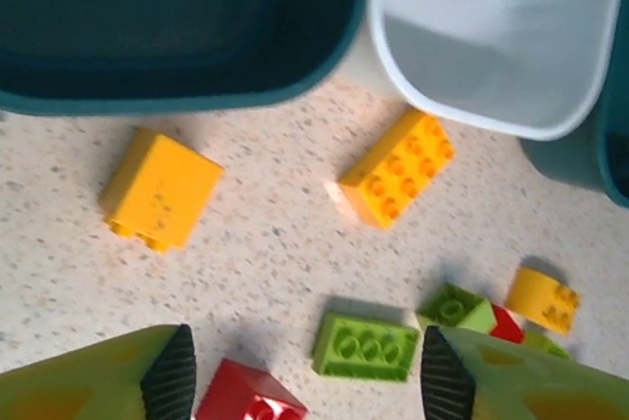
- From the camera's view, which side of the green brick at pixel column 367, row 346 should I push, left or right, to slide it away from the red brick at pixel column 252, row 416?
[1] left
[2] right
- [1] left
- If tape were laid horizontally from the left edge of the picture, which would it reach only using more tape, the yellow brick at pixel column 161, row 188 or the green brick at pixel column 367, row 346?
[1] the yellow brick
[2] the green brick
- [2] the green brick
- If this photo were flipped upside down, would the yellow brick at pixel column 161, row 188 appear above the green brick at pixel column 367, row 346?
[1] no
[2] yes
- [1] no
- Would pushing the orange brick at pixel column 397, row 168 to the left, as seen from the camera, move it toward the red brick at pixel column 252, row 416?
[1] yes
[2] no
- [1] yes
- To bring the yellow brick at pixel column 161, row 188 to the middle of the view, should the image content be dragged left or right?
[1] right
[2] left
- [1] right
- If the photo were a map with north at the top, would the red brick at pixel column 252, row 416 be south of the yellow brick at pixel column 161, row 188?
[1] no
[2] yes
- [2] yes
